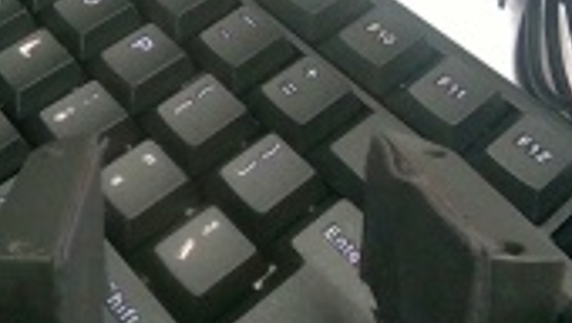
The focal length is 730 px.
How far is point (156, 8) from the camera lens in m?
0.159

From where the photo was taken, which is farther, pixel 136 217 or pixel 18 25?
pixel 18 25

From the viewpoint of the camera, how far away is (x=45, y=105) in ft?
0.473

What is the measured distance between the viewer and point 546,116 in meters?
0.152

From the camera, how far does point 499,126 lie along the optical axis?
150 mm

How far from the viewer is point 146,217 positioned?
0.425 ft

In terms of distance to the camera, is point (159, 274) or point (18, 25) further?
point (18, 25)

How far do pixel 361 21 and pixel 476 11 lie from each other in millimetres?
52

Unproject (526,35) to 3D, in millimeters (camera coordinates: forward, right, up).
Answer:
(191, 58, 31)

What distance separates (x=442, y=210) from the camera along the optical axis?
0.080 metres

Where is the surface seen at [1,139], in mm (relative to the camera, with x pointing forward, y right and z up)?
(136, -55, 4)

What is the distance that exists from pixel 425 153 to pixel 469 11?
0.116 metres

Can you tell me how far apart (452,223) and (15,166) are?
0.296 feet

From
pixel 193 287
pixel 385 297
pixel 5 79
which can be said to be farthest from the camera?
pixel 5 79

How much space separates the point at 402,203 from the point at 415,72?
7.2 cm

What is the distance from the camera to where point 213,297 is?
0.124m

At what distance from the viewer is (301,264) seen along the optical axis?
128 mm

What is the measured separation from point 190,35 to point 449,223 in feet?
0.308

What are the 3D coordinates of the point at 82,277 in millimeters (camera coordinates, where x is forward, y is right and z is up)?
(81, -23, -13)

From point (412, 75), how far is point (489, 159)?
2.4 cm

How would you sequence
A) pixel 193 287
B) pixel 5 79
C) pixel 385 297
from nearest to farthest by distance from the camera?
pixel 385 297 → pixel 193 287 → pixel 5 79

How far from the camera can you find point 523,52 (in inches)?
7.42
